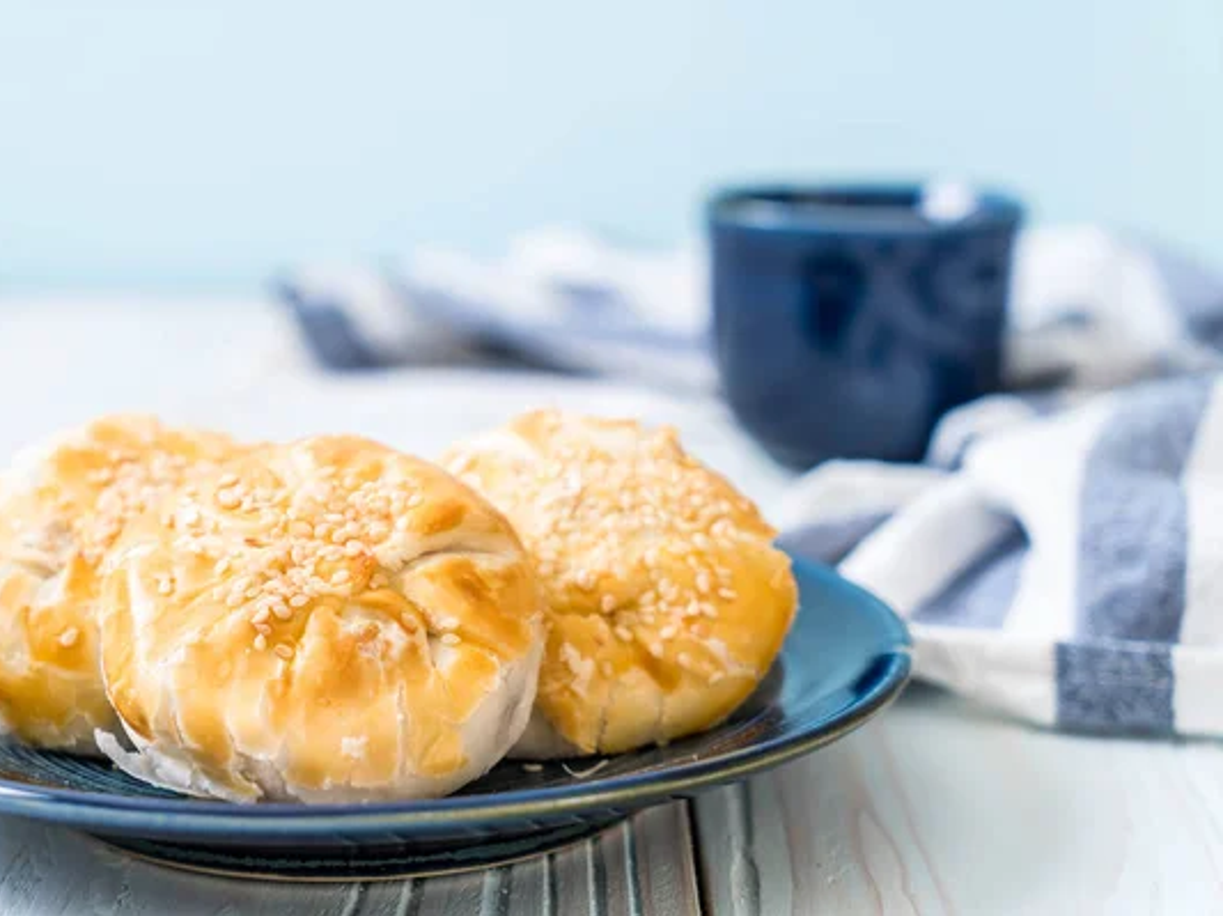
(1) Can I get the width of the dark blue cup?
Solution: Around 7.3 centimetres, I'd say.
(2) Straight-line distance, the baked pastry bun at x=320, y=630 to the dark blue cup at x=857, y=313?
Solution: About 27.1 centimetres.
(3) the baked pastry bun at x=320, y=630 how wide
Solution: 6.3 centimetres
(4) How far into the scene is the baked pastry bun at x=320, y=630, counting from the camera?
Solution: 37.8 centimetres from the camera.
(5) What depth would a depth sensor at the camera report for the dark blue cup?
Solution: I'd estimate 62.1 centimetres.
